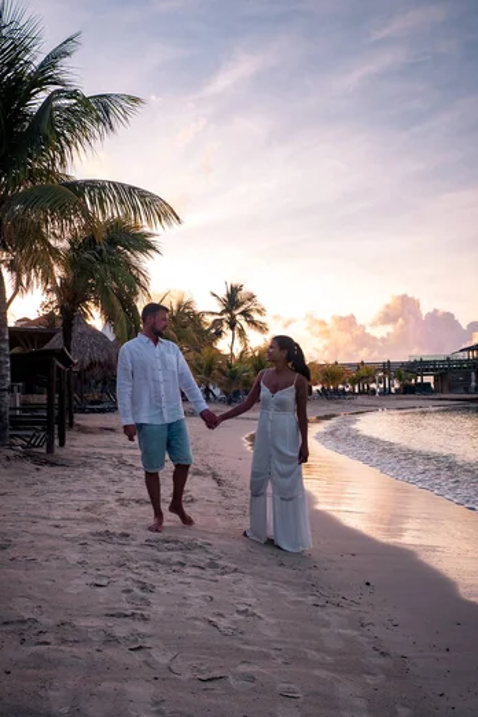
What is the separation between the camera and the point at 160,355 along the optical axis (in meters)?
4.71

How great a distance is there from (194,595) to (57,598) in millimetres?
709

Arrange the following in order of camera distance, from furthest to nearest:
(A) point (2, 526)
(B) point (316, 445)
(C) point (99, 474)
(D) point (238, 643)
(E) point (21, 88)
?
(B) point (316, 445) → (E) point (21, 88) → (C) point (99, 474) → (A) point (2, 526) → (D) point (238, 643)

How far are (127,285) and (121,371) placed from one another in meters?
14.2

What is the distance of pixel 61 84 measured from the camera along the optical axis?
1022 cm

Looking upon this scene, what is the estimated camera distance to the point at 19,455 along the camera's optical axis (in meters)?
8.72

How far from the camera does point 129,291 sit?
61.6 ft

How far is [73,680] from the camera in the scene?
214 centimetres

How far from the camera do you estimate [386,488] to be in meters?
8.63

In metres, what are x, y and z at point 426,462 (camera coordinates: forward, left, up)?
(12.72, -3.98, -2.21)

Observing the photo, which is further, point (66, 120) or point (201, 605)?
point (66, 120)

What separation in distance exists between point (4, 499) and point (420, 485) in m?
6.21

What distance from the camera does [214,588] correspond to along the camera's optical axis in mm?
3327

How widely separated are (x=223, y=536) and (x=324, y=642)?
195 cm

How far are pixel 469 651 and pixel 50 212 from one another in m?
8.97

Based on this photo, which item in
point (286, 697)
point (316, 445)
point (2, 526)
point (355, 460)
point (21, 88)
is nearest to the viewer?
point (286, 697)

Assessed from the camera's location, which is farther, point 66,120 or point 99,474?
point 66,120

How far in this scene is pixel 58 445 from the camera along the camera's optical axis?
37.0 ft

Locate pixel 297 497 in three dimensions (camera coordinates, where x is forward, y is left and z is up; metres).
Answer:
(4.47, -0.44, -1.05)

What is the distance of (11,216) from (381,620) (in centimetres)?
824

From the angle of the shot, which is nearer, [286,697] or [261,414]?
[286,697]

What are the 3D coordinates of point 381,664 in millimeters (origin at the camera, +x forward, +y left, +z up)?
(2633, -630, -1356)

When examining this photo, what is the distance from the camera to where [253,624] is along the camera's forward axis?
2.87 meters
